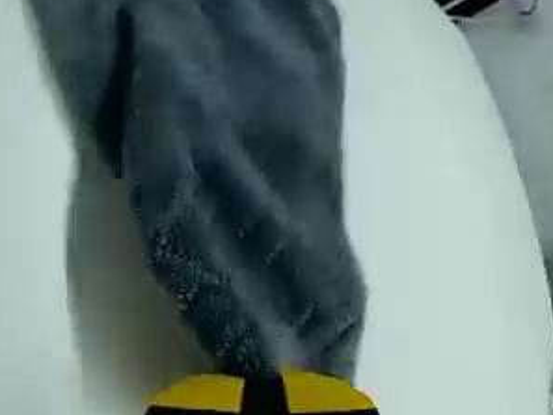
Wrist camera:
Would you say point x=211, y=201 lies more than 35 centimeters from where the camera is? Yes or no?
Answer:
No
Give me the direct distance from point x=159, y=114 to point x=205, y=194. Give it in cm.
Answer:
About 3.9 centimeters
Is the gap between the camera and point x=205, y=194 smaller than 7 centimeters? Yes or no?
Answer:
No
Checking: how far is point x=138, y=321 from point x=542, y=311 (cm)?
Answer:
About 85.9 centimeters
